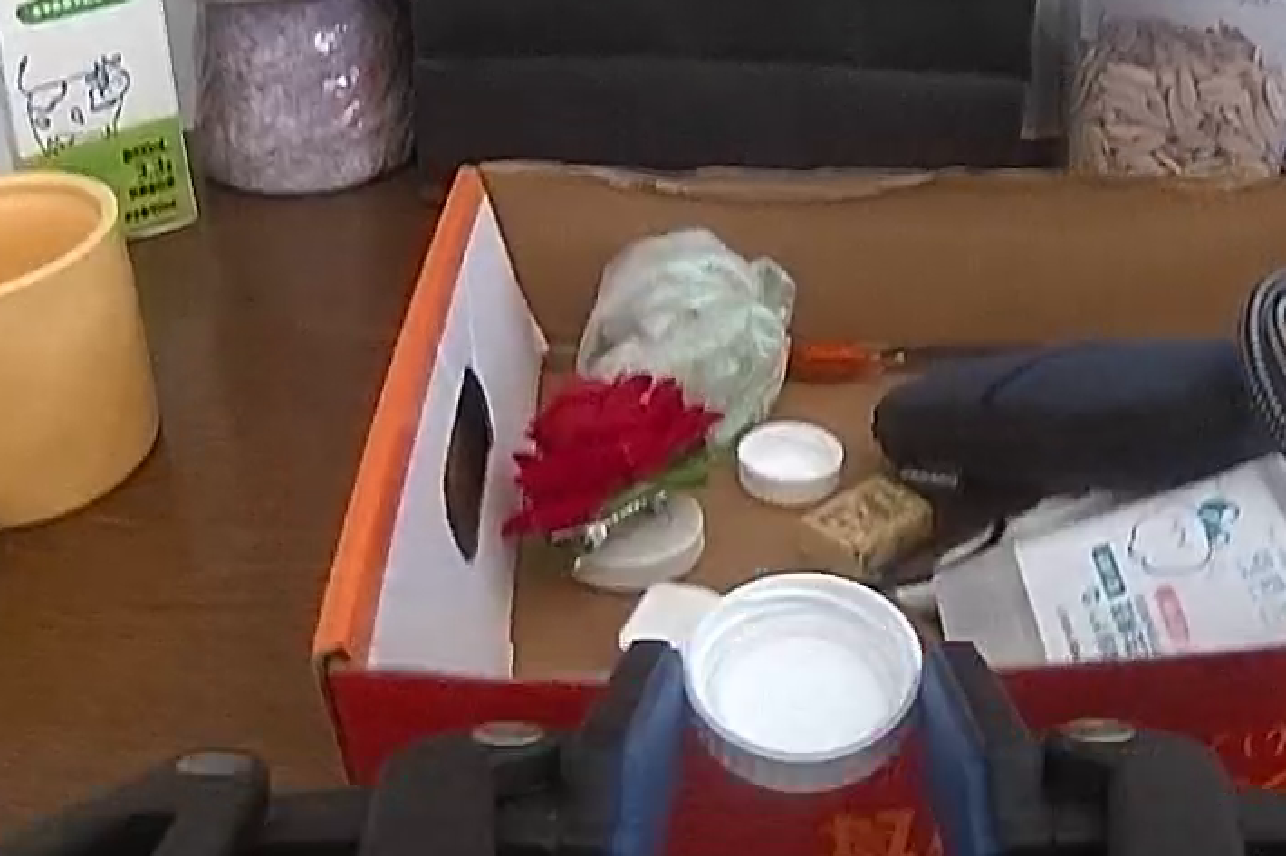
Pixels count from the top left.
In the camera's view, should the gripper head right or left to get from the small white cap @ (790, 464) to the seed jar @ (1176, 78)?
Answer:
right
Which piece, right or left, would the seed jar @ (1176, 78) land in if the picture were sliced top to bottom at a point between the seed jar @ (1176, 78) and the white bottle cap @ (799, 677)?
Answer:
right
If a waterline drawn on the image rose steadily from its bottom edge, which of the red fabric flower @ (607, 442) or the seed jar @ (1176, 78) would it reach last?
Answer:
the seed jar
